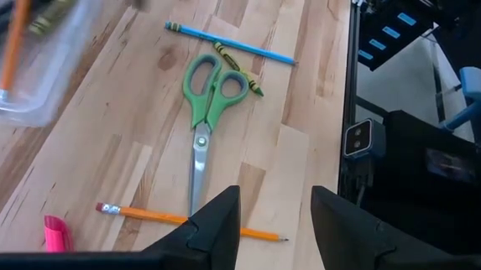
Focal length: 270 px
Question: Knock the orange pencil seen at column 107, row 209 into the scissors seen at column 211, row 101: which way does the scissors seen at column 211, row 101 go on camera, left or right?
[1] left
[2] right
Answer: [2]

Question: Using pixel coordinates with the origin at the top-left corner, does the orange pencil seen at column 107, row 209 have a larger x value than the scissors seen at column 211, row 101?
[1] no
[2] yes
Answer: [1]

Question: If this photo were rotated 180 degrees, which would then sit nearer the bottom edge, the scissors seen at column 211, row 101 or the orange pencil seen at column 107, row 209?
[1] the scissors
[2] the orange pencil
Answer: [1]

